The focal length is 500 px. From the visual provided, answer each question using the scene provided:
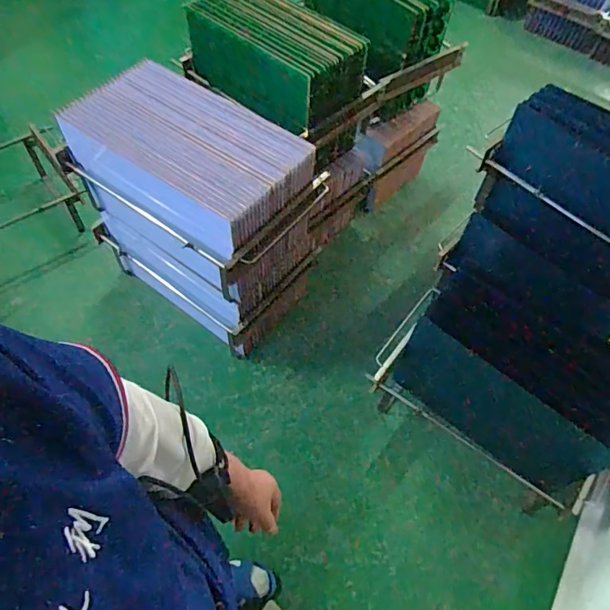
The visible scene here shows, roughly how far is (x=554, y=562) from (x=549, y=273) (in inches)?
31.71

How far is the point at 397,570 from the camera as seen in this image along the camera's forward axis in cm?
138.9

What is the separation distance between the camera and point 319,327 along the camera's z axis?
6.018 feet

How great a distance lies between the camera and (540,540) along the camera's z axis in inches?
53.71

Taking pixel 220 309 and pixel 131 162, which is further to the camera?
pixel 220 309

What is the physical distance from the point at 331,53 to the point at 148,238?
79.2cm

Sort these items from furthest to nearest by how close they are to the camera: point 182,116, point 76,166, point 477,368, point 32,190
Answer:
point 32,190, point 477,368, point 76,166, point 182,116

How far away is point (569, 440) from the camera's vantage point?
1458mm

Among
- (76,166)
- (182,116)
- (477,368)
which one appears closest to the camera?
(182,116)

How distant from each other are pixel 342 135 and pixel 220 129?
50.1 cm

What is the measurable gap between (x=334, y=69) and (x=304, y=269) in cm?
59.9

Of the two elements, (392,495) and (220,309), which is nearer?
(392,495)

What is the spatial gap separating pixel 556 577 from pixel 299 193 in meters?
1.232

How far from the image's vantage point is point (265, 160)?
1299mm

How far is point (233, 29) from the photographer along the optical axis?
1538 mm

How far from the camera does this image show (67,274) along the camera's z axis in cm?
190.4

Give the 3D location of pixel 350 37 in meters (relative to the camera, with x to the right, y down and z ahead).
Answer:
(0.131, -0.774, 1.452)

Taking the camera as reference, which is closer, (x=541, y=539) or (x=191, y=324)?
(x=541, y=539)

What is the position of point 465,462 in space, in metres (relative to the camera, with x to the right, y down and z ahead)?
(0.486, 0.475, 1.519)

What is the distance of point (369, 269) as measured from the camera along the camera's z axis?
1.967 m

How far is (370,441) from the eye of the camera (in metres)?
1.571

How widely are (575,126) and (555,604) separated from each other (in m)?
1.278

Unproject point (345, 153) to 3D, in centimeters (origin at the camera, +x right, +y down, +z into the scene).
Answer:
(14.0, -52.1, 172.8)
